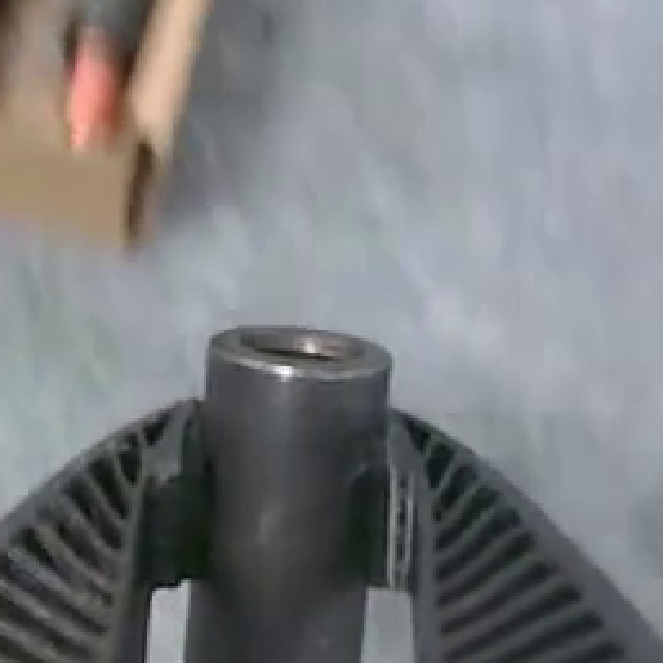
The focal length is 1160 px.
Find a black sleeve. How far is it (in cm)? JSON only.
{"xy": [287, 579], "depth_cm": 11.8}
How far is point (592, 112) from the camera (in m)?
0.266
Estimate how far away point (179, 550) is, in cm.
11.7
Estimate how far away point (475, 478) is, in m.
0.115
